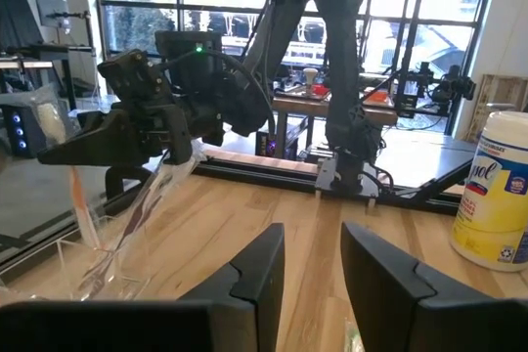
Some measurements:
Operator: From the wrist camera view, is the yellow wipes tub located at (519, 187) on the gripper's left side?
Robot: no
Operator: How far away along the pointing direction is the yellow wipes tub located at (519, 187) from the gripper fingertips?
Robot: 27.5 cm
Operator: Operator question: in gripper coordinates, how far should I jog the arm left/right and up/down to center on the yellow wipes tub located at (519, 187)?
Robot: right 28.5 cm / down 9.0 cm
